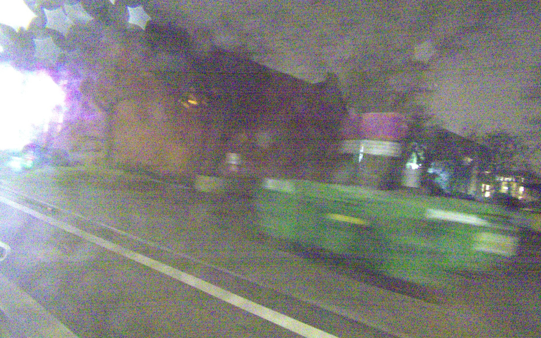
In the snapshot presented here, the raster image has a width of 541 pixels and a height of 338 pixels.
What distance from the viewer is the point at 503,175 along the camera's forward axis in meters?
62.2

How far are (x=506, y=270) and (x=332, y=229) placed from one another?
15.9 feet

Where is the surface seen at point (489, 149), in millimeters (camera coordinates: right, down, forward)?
(50656, -6105, 64604)

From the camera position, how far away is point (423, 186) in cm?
1988

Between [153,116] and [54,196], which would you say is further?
[153,116]

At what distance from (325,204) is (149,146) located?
22.9 metres

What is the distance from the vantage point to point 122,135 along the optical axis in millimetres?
23339

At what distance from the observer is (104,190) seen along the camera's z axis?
1186 centimetres

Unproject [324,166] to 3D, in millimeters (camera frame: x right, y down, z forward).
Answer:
(6738, -1224, 35687)

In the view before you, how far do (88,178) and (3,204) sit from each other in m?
4.63

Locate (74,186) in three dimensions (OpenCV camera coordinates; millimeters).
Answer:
(-8034, 372, 11336)

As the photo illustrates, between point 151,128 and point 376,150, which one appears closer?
point 376,150

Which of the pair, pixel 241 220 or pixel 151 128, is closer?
pixel 241 220

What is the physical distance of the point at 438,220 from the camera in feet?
12.6

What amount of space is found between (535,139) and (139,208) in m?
16.8

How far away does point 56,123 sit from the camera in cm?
2288

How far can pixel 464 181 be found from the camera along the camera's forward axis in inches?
2401

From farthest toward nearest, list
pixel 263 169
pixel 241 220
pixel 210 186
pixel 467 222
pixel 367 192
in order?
pixel 263 169, pixel 210 186, pixel 241 220, pixel 367 192, pixel 467 222

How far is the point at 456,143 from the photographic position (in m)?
52.6

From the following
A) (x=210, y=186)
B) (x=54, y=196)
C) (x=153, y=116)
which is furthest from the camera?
(x=153, y=116)

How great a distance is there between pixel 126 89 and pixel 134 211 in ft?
46.6

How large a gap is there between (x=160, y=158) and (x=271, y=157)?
465 inches

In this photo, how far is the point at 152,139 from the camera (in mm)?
24575
